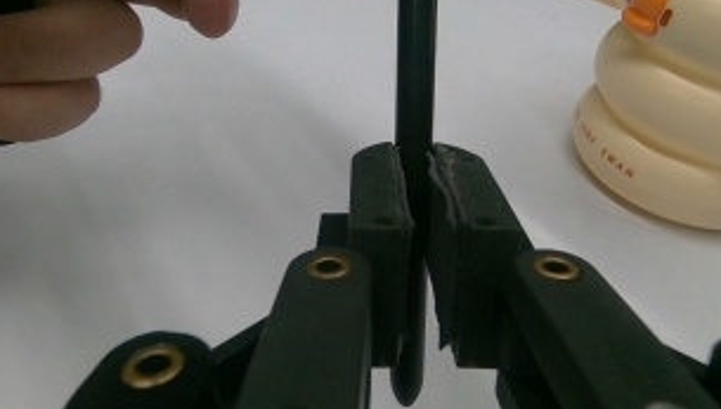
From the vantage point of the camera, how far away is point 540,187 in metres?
0.232

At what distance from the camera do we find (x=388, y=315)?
0.077 m

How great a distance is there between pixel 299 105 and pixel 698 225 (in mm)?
192

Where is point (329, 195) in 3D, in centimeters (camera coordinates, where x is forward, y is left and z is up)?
(21.9, 1.3, 0.4)

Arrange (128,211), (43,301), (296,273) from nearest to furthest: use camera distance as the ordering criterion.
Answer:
(296,273)
(43,301)
(128,211)

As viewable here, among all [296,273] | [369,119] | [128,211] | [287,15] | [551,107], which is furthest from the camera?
[287,15]

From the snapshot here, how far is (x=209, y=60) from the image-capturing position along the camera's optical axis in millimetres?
294

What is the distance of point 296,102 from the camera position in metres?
0.270

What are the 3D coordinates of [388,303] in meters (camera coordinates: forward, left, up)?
(0.077, -0.004, -0.015)

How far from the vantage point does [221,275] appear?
185 millimetres

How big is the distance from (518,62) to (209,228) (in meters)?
0.226

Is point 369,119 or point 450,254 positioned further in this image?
point 369,119

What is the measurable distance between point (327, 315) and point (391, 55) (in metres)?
0.277

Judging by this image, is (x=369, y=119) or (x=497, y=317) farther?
(x=369, y=119)

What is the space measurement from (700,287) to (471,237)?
0.170 meters

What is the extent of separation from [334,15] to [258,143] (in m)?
0.155

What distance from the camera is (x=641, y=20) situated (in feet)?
0.607

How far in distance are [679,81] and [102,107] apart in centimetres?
25.5

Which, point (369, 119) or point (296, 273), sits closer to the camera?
point (296, 273)

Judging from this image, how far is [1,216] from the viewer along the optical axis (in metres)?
0.198

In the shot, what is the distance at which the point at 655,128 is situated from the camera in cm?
19.8

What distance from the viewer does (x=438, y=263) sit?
0.085 metres

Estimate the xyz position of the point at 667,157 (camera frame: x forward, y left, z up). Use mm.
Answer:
(202, -123, 19)
